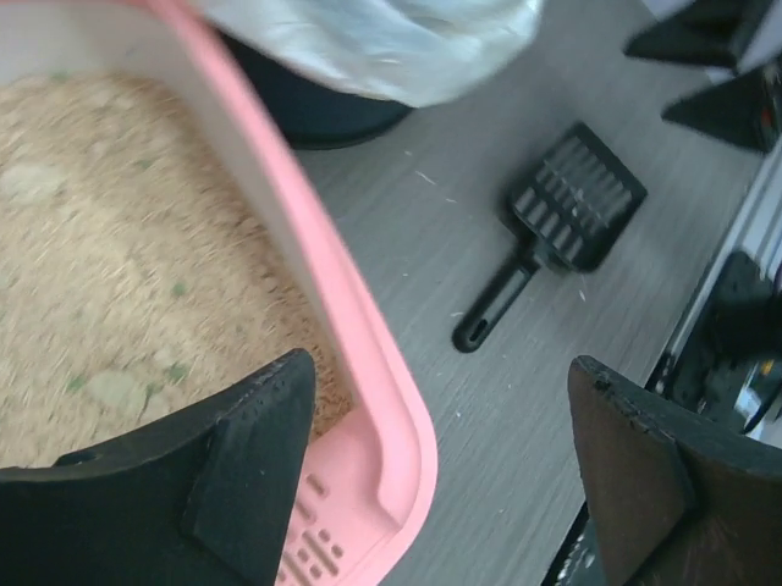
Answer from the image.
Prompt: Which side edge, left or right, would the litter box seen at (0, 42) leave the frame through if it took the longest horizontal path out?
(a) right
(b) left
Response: a

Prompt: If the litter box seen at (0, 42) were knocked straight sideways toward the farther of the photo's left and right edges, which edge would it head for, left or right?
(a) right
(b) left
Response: a

